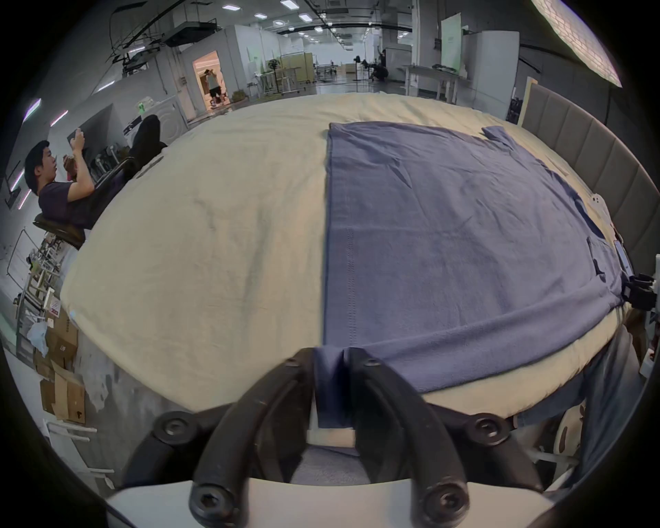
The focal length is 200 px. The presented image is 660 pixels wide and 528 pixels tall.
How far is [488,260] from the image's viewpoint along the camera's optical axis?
0.162 m

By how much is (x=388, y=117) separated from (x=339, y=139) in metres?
0.233

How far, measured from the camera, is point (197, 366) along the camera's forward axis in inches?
5.10

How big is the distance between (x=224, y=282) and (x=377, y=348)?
14.8cm

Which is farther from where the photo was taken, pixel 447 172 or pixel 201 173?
pixel 201 173

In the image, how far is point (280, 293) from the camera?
162mm

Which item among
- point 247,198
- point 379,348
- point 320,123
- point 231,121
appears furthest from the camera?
point 231,121

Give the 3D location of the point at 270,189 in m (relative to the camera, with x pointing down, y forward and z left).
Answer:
(-0.101, 0.243, 0.080)

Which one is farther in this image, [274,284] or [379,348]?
[274,284]

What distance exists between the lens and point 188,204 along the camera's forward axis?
0.839 ft

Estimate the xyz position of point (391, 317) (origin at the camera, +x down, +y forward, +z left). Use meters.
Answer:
(0.041, 0.144, -0.047)

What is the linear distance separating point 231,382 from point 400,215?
22.6cm

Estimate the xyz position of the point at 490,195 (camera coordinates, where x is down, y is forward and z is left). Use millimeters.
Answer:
(-105, 216, -240)

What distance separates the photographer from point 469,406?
0.099 meters

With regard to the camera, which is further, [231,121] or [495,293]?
[231,121]

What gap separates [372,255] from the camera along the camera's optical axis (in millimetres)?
175

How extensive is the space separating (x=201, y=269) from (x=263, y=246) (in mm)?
75

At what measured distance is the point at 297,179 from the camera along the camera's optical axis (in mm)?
250

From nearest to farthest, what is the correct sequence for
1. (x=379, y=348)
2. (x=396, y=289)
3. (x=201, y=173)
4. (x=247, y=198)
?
1. (x=379, y=348)
2. (x=396, y=289)
3. (x=247, y=198)
4. (x=201, y=173)

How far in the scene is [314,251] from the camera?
0.182 meters

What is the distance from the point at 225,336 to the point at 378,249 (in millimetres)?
158

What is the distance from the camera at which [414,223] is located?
19.3cm

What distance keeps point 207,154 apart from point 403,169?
1.502 feet
